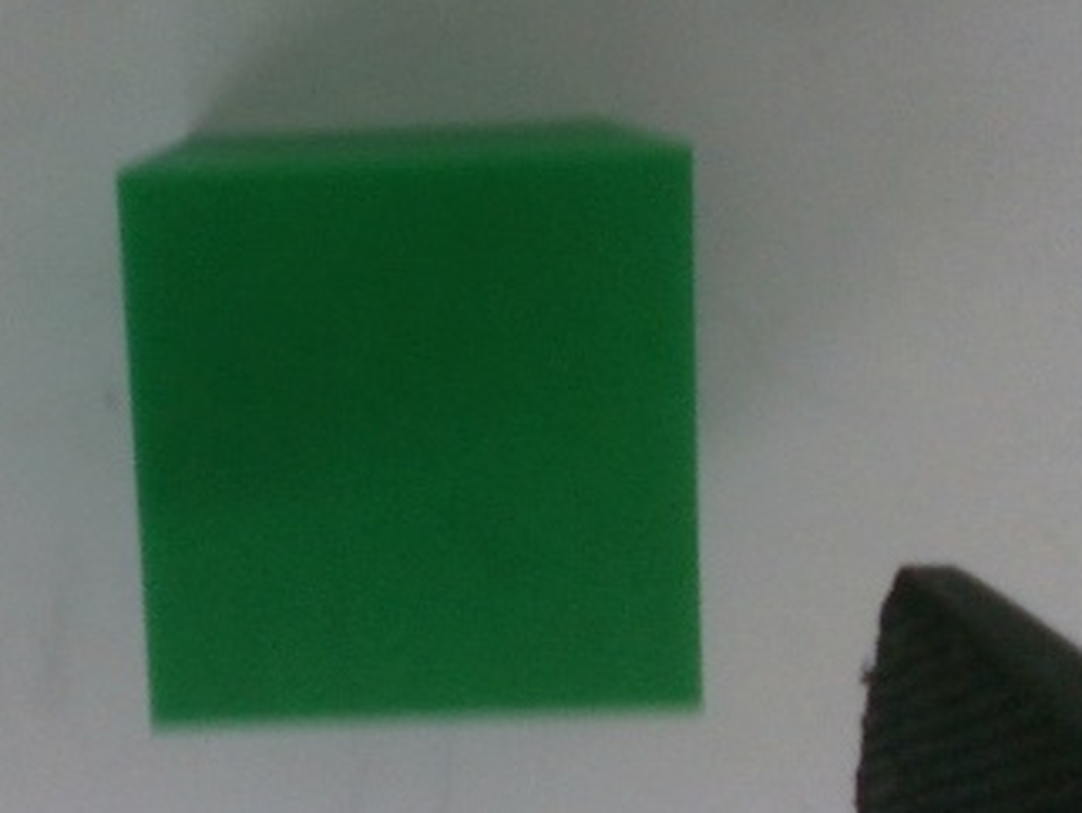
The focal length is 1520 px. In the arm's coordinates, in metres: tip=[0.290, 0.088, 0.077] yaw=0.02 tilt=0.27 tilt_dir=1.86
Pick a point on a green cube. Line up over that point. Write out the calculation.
Green cube: at (408, 435)
Spot straight below the gripper: (415, 590)
Error right in the picture ~ -0.001 m
Error up in the picture ~ 0.015 m
Picture right, in the arm's axes = (cos(yaw), sin(yaw)) = (cos(0.02), sin(0.02)) = (1.000, 0.020)
Picture up, in the arm's axes = (-sin(yaw), cos(yaw)) = (-0.020, 1.000)
Move = error right * picture right + error up * picture up = -0.001 * (1.000, 0.020) + 0.015 * (-0.020, 1.000) = (-0.001, 0.015) m
Goal = tip + move = (0.290, 0.088) + (-0.001, 0.015) = (0.289, 0.103) m
Length of the move = sqrt((-0.001)**2 + 0.015**2) = 0.015 m
Lined up before moving (within 0.02 m)? 0.015 < 0.02, so yes
